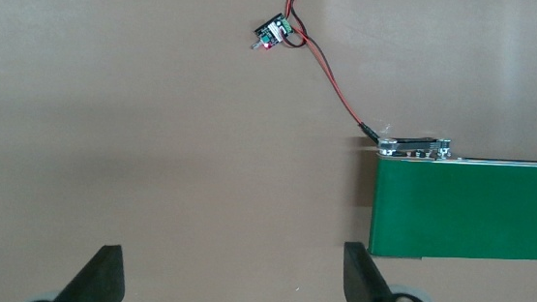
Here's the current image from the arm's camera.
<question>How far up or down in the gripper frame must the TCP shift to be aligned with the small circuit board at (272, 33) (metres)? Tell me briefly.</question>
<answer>Estimate: 0.143 meters up.</answer>
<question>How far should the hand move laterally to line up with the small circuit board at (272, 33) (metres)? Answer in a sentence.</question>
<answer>That's 0.029 meters right.</answer>
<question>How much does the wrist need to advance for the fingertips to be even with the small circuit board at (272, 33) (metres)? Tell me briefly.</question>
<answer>Close to 0.416 meters.</answer>
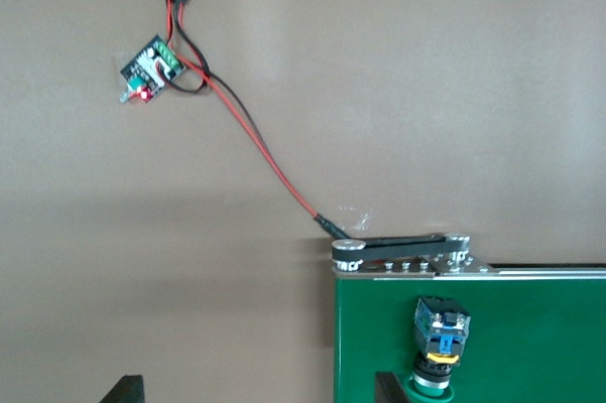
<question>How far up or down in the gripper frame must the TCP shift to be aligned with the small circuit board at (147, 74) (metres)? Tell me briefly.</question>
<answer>Estimate: 0.190 meters up.</answer>
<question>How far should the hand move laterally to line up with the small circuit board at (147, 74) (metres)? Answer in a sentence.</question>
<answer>That's 0.115 meters left.</answer>
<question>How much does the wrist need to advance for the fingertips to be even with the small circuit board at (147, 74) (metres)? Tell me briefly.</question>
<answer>Close to 0.201 meters.</answer>
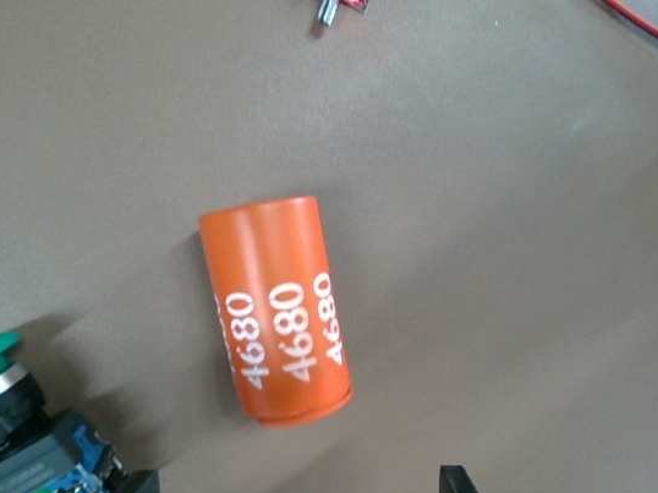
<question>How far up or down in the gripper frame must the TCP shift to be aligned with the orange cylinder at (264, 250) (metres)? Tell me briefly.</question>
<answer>Estimate: 0.079 meters up.</answer>
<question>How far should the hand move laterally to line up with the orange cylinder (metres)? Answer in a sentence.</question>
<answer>That's 0.013 meters left.</answer>
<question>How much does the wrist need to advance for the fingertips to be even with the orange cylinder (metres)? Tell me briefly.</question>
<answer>Close to 0.008 meters.</answer>
